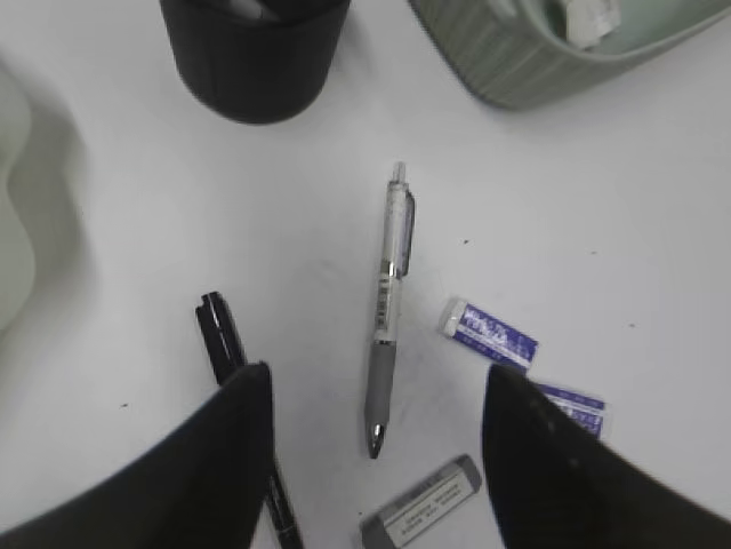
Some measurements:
Input: Between pixel column 659, row 18 and pixel column 371, row 143, which is at greater depth? Tell me briefly.
Output: Pixel column 659, row 18 is the farther one.
Input: Between pixel column 296, row 496 and pixel column 708, row 470, which is at greater depth? Tell me briefly.
Output: Pixel column 708, row 470 is the farther one.
Input: Give the depth of pixel column 383, row 185 relative to the camera. (in inches) Tell me briefly.
Output: 11.6 inches, roughly.
Input: In this picture, how far from the camera is pixel column 211, row 136? (in inches) Tell me briefly.
Output: 11.0 inches or so.
Input: Is pixel column 299, row 167 less than 5 inches from the camera?
Output: No
Input: need distance pixel column 659, row 18 to pixel column 383, row 185
(in inches) Tell me briefly.
Output: About 8.2 inches.
Input: Give me the direct distance from pixel column 211, row 136 to pixel column 708, row 470. (in inches) Tell me briefly.
Output: I'd say 12.6 inches.
